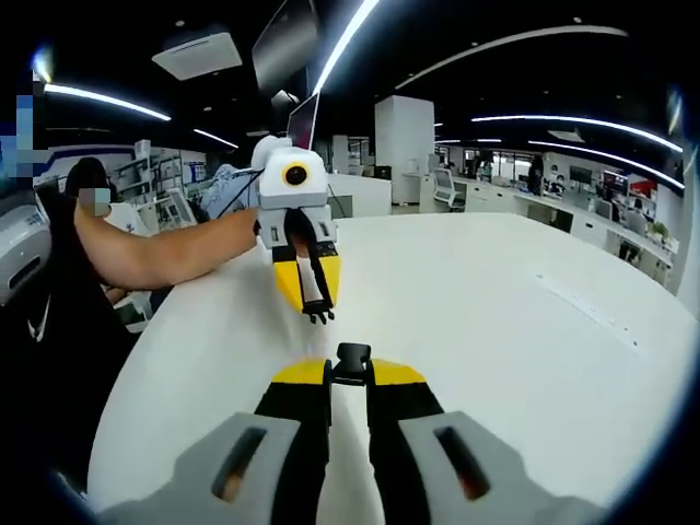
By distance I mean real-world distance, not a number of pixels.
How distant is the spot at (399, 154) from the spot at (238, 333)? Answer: 16.1 feet.
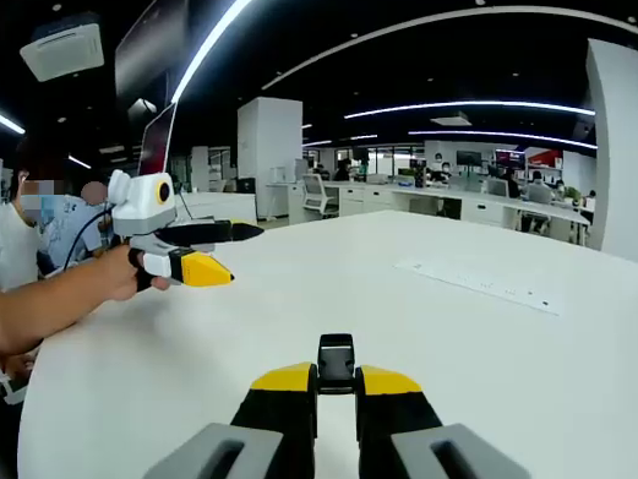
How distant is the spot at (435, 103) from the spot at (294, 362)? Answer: 17.0 feet.
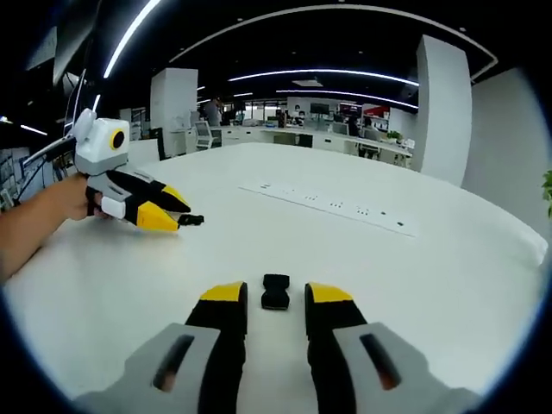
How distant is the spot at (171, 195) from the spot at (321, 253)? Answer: 0.6 feet.
